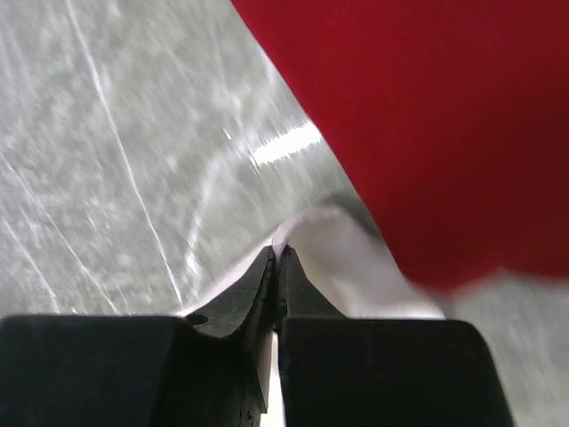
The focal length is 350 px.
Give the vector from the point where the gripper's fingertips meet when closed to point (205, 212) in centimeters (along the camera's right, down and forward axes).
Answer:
(-4.2, -1.8, 4.5)

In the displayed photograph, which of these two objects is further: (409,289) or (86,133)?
(86,133)

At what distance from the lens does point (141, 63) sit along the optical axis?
0.575 feet

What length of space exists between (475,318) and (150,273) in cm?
20.9

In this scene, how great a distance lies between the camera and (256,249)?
0.183 m

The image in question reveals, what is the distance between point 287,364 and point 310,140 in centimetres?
12.0

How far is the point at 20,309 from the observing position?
0.471 metres

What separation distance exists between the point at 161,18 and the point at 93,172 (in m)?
0.127

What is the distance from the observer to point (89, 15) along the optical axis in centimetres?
18.1

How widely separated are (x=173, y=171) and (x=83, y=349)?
17.3 centimetres

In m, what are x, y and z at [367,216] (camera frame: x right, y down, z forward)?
(0.031, 0.002, 0.142)

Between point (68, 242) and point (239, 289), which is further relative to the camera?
point (68, 242)

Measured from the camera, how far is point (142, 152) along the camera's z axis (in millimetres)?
203

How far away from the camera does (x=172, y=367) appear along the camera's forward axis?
32 mm

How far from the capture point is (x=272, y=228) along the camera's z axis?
17.3cm

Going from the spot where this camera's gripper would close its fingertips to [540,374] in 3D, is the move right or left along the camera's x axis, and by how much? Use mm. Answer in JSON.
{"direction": "right", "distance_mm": 100}

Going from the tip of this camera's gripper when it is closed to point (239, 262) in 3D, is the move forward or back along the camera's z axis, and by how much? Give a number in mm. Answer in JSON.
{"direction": "forward", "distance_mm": 46}

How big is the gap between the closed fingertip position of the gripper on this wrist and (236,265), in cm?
5.7

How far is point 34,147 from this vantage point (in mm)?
269

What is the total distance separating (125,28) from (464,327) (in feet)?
0.650

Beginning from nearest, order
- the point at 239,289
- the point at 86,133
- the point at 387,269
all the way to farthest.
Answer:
the point at 239,289, the point at 387,269, the point at 86,133

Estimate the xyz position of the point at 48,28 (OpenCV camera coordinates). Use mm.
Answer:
(-143, -108, 203)

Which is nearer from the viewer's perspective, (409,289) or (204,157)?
(409,289)

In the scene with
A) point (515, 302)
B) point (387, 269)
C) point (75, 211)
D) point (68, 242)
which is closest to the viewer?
point (515, 302)

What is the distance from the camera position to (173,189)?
20.1cm

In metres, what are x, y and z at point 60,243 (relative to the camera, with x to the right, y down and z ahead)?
(-0.212, 0.029, 0.317)

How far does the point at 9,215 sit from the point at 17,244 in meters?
0.039
